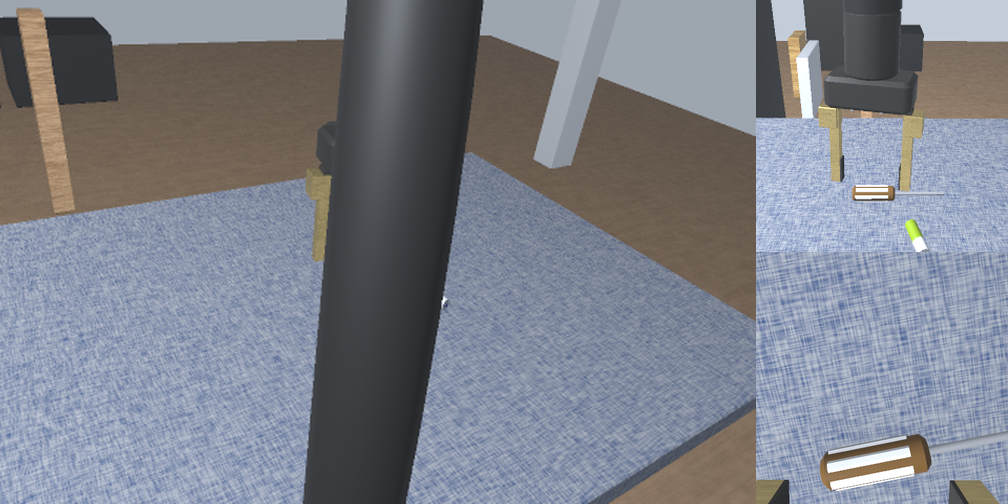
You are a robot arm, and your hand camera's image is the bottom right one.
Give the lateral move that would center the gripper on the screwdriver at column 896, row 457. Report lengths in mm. Something like 14 mm right.
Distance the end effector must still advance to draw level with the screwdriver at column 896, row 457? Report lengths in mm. 9 mm ahead.
